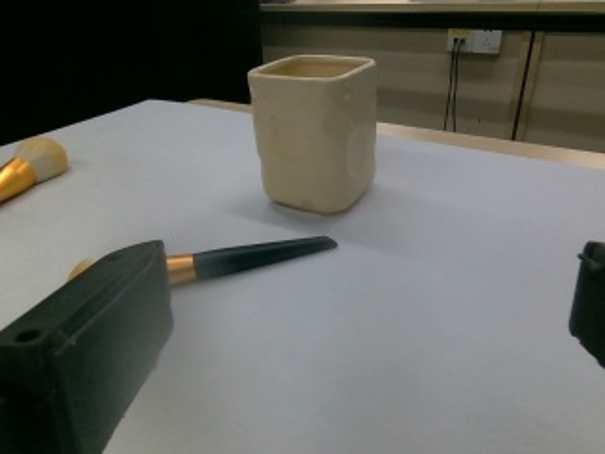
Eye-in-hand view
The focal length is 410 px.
estimated width of the cream square cup:
3.7 inches
which nearer the cream square cup vs the gold ferrule at [10, 180]:
the cream square cup
the cream square cup real-world length:
5.3 inches
